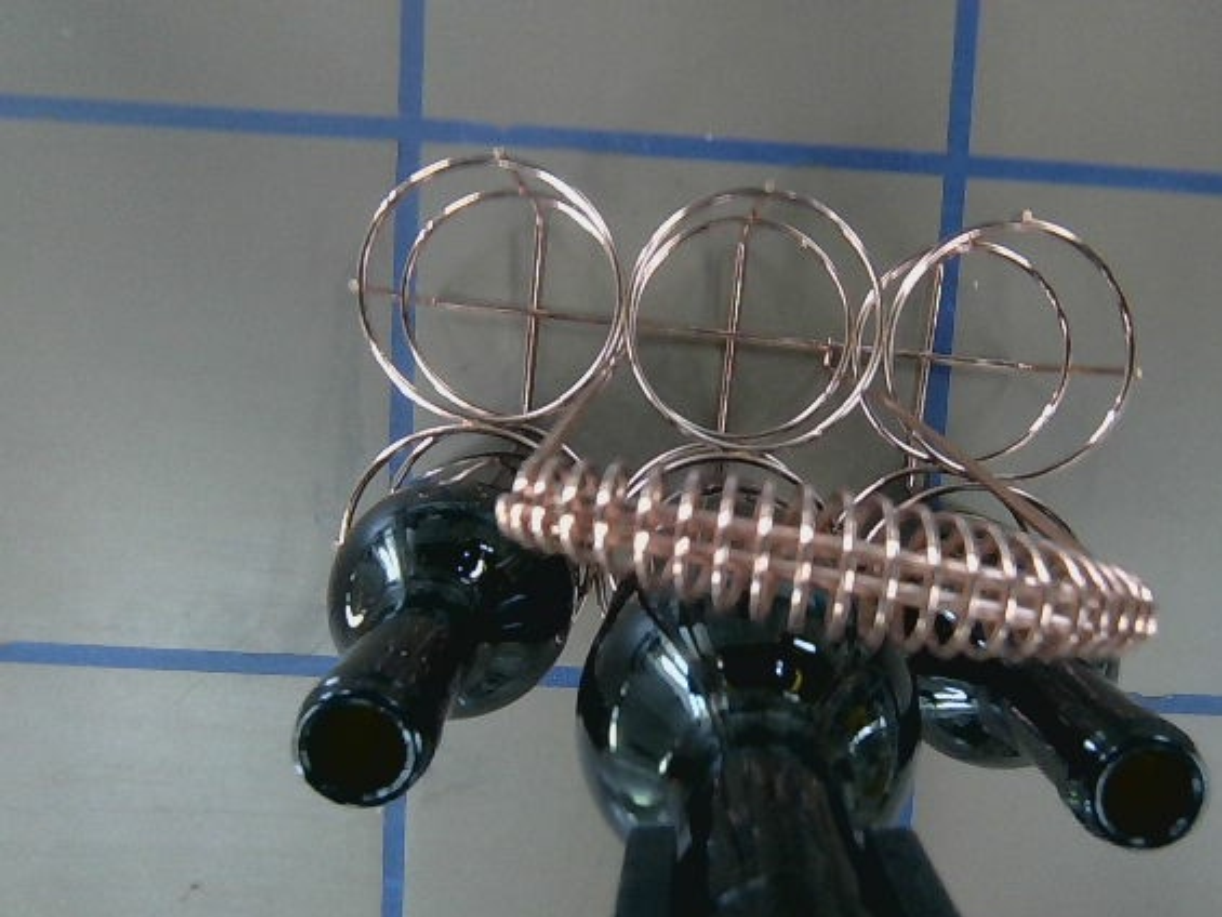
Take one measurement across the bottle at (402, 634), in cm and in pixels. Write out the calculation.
True span ≈ 6.0 cm
Opposite edges: (333, 559), (474, 712)
Span in pixels = √((474 − 333)² + (712 − 559)²) = 208 px
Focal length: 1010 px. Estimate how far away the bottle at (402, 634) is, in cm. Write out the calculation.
Distance from the camera = focal length × true span ÷ span in pixels = 1010 × 6.0 ÷ 208 = 29.1 cm
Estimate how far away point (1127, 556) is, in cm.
46.3
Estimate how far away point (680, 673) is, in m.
0.197
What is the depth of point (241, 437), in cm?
44.2
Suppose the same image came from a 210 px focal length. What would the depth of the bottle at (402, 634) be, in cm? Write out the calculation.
Distance from the camera = focal length × true span ÷ span in pixels = 210 × 6.0 ÷ 208 = 6.1 cm
